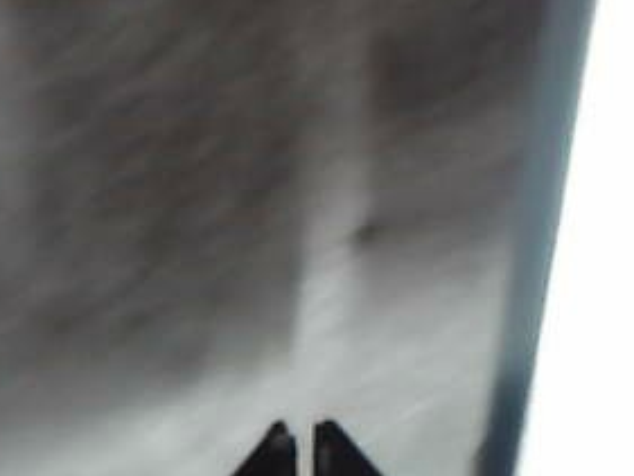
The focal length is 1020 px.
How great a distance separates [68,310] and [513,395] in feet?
0.172

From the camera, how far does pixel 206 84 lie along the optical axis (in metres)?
0.116

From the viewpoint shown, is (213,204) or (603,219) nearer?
(603,219)

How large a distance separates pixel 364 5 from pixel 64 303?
50 millimetres

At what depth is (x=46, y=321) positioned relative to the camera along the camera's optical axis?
0.396ft

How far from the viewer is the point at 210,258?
127 mm

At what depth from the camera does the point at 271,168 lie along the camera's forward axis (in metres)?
0.125

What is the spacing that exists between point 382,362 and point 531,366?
5.0cm

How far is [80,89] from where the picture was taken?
0.110 metres

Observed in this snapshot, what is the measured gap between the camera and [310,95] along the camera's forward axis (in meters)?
0.122

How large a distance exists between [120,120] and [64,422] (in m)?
0.040

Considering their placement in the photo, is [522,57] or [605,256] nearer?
[605,256]

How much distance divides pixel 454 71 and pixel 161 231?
0.137 feet

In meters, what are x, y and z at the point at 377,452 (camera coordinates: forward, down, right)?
(0.155, 0.032, 0.009)

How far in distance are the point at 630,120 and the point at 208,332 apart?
6.2 cm

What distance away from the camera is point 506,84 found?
0.134 m

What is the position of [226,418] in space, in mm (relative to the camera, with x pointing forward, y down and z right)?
(139, 24, -12)

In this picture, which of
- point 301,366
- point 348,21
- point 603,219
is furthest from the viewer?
point 301,366

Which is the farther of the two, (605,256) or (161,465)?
(161,465)

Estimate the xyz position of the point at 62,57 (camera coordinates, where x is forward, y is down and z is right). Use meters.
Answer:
(0.108, -0.019, -0.027)

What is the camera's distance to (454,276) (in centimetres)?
14.6

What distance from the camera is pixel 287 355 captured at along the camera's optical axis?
0.139 meters

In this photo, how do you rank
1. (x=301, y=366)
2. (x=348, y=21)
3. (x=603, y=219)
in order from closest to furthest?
(x=603, y=219)
(x=348, y=21)
(x=301, y=366)
